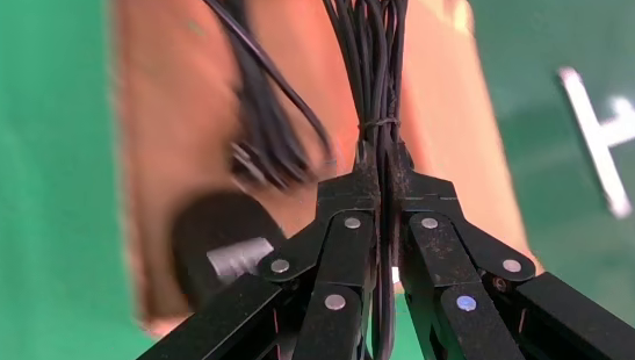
The depth of the mouse at (218, 244) is 303 mm.
The distance between the camera and pixel (137, 19) comes out to 348 mm.
The distance between the lens and pixel (324, 55) is 398 mm.
